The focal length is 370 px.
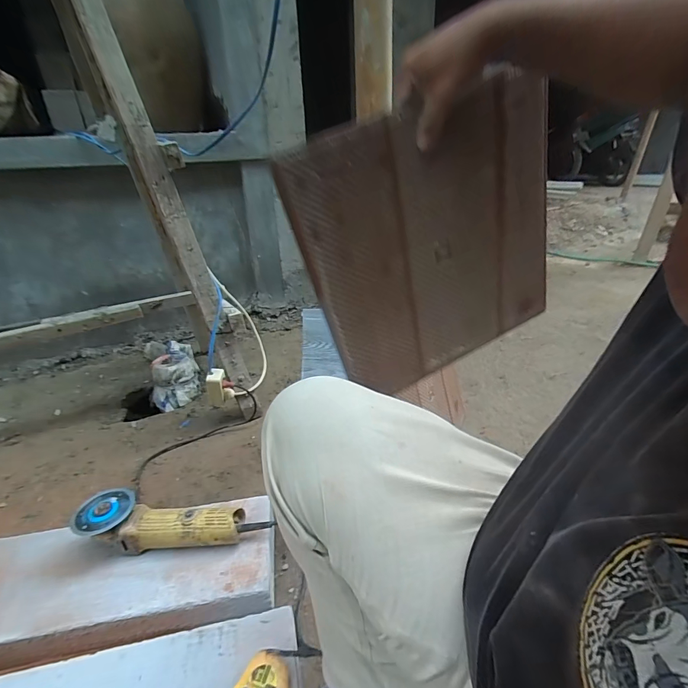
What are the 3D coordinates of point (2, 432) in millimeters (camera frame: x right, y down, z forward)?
(-1092, 283, 1185)

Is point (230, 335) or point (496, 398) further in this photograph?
point (496, 398)

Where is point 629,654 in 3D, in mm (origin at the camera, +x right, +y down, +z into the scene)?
(106, 115, 138)

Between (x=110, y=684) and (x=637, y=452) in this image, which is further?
(x=110, y=684)

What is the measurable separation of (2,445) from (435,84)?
1.469m

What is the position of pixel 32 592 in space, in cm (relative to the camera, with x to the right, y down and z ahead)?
(-53.1, 42.3, 63.2)

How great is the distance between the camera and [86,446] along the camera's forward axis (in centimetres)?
109.1

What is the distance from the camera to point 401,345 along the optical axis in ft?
1.934

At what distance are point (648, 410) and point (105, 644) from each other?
2.755ft

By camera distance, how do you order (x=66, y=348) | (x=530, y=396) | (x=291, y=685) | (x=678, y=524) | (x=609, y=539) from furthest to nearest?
(x=66, y=348) → (x=530, y=396) → (x=291, y=685) → (x=609, y=539) → (x=678, y=524)

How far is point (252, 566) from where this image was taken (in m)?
0.654

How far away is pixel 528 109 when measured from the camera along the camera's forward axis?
1.665ft

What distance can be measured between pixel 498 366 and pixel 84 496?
4.401 ft

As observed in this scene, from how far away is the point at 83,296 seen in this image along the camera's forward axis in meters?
1.510

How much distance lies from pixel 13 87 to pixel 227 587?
172.5cm

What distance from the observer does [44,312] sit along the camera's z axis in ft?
4.873

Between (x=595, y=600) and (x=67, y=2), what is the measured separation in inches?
54.14

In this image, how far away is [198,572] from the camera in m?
0.649

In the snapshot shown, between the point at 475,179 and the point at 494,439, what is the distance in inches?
30.12

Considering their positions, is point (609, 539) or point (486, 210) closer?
point (609, 539)

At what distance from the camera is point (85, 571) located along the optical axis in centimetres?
66.0

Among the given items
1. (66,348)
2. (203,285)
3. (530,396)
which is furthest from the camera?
(66,348)

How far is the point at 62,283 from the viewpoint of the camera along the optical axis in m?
1.442
